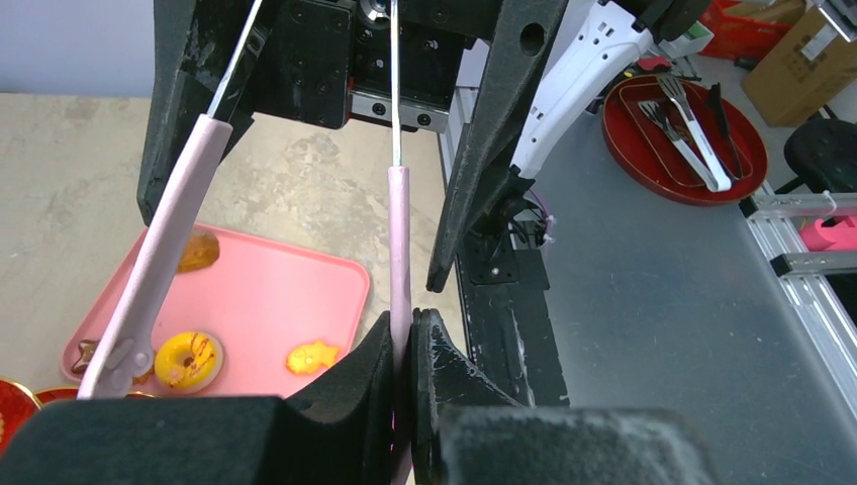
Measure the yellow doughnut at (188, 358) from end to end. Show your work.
True span ≈ 6.7 cm
Edges: (167, 340), (209, 382)
Span in pixels = √((209 - 167)² + (382 - 340)²) = 59 px
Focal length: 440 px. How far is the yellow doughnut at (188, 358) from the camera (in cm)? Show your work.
Distance = focal length × true span / span in pixels = 440 × 6.7 / 59 = 50.0 cm
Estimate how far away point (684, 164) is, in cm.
74.5
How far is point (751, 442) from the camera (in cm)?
53.9
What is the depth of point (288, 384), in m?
0.502
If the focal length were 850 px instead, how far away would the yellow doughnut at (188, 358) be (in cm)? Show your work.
Distance = focal length × true span / span in pixels = 850 × 6.7 / 59 = 96.5 cm
